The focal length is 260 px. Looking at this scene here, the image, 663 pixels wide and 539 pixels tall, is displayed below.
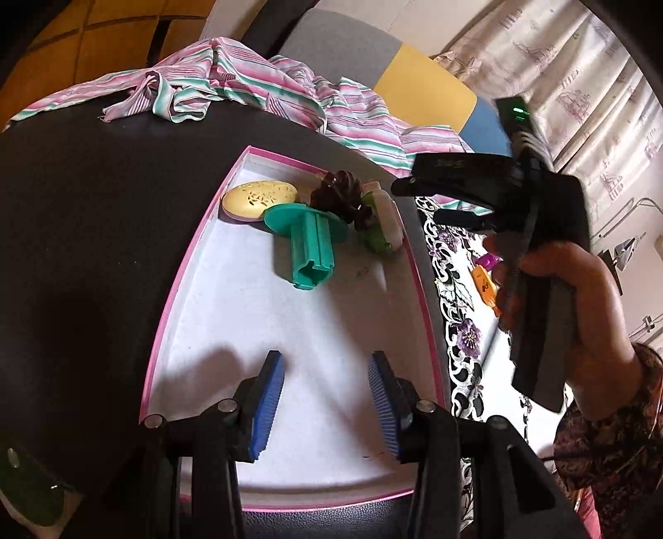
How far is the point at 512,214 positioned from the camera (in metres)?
0.115

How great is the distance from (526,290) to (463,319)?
18.4 centimetres

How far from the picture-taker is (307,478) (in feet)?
0.408

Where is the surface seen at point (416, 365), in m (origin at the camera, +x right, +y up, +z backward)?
(0.076, -0.063, -0.197)

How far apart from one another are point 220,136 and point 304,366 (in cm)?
30.9

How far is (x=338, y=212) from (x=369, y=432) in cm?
18.0

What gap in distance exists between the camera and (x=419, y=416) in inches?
2.85

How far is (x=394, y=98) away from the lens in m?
0.712

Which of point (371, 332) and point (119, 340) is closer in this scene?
point (119, 340)

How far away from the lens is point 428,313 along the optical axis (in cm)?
20.6

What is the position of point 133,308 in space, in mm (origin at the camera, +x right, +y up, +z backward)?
(-129, -12, -135)

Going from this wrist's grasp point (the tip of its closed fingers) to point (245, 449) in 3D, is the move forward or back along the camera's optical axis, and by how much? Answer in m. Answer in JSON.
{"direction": "back", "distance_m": 0.068}

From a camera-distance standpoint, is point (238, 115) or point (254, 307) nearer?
point (254, 307)

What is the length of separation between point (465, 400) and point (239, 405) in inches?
9.53

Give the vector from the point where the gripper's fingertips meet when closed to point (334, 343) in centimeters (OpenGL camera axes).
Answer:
(0.6, -0.5, -5.7)

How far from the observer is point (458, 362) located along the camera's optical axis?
0.824 feet

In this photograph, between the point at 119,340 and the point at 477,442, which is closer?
the point at 477,442

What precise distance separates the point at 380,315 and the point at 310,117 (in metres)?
0.458

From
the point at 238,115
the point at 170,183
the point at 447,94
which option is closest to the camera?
the point at 170,183

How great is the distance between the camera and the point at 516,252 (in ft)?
0.401

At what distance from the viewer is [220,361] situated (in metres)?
0.143

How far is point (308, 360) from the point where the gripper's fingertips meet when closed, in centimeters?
4.5

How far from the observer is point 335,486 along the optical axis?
0.127 m

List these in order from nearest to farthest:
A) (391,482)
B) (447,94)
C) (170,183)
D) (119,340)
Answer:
(119,340)
(391,482)
(170,183)
(447,94)

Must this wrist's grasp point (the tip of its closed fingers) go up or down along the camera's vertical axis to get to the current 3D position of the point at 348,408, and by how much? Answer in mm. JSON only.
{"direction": "down", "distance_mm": 48}

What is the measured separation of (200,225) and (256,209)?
0.179ft

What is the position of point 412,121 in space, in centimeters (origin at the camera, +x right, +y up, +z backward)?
(32.4, 63.1, -76.0)
